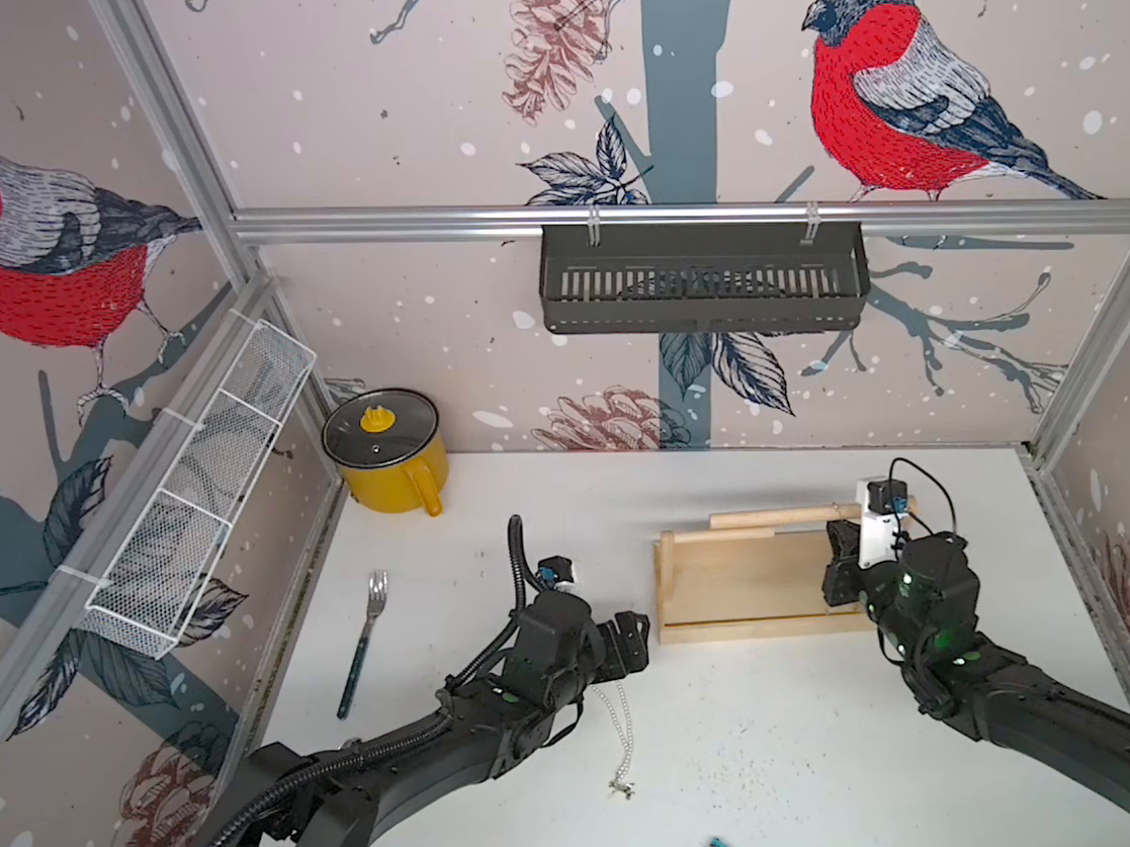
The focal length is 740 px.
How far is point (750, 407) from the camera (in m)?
1.219
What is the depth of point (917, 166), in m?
0.923
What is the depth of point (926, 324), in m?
1.099
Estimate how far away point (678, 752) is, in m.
0.907
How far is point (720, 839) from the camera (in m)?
0.834
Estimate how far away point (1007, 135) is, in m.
0.895
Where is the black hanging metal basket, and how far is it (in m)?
(639, 277), 1.077 m
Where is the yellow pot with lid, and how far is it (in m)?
(389, 448), 1.083 m
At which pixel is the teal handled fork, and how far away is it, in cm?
(377, 580), 105.5 cm
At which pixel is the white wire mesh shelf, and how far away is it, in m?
(151, 588), 0.801 m
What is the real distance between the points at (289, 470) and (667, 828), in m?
0.780
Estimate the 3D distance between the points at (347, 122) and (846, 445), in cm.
86.8
